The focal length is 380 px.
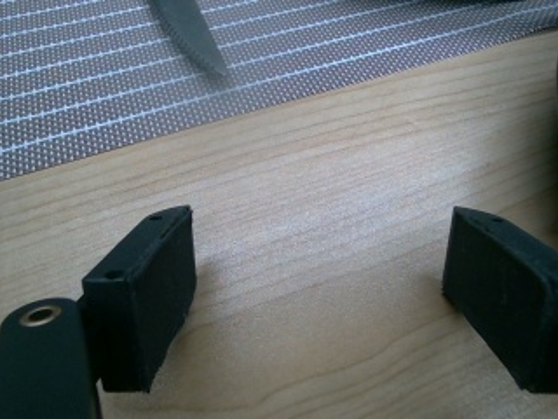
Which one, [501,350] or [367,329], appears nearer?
[501,350]

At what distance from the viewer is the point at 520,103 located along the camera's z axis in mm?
137

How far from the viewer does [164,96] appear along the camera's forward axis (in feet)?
0.454

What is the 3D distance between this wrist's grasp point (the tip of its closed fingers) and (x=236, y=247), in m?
0.025

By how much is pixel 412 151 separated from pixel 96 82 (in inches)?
4.63

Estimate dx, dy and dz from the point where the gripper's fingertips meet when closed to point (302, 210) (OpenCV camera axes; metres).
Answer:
(-0.005, -0.007, 0.003)

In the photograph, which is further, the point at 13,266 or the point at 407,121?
the point at 407,121

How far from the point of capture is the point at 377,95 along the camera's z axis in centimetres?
13.9

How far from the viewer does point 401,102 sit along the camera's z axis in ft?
0.450

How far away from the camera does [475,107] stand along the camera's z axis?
0.446 feet

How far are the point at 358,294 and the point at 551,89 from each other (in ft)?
0.371

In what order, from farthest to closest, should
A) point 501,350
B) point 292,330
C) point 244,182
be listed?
point 244,182 → point 292,330 → point 501,350

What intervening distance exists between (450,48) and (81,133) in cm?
14.5

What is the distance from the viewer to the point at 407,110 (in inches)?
5.31

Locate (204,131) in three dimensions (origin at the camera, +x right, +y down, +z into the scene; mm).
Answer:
(-25, -27, 130)

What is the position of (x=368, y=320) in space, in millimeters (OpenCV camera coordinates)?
(24, 29, 99)

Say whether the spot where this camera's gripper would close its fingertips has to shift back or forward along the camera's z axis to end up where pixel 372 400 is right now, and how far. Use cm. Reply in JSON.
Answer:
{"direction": "back", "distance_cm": 2.3}

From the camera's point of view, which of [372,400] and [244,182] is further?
[244,182]

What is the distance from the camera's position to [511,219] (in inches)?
4.47

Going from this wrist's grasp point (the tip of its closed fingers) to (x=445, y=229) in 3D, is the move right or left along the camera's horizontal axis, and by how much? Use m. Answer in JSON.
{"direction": "right", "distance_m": 0.037}

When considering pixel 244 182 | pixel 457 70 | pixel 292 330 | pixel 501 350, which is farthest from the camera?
pixel 457 70

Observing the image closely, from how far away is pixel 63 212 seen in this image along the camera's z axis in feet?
0.377

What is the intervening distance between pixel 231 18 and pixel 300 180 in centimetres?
8.7

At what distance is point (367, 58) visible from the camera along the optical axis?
149 millimetres

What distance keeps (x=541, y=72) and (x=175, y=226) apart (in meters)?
0.151

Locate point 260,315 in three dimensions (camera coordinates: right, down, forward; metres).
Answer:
(-0.005, 0.028, 0.100)

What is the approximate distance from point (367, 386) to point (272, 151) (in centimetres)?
7.5
